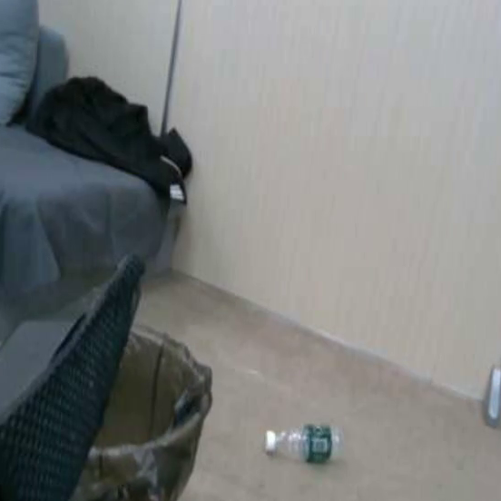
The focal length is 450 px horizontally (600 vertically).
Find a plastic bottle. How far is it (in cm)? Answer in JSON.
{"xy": [314, 444], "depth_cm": 97.1}
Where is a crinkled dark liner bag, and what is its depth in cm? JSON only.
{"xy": [135, 476], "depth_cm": 43.5}
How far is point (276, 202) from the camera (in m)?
1.601
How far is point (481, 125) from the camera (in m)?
1.404
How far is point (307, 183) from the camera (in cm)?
156.4
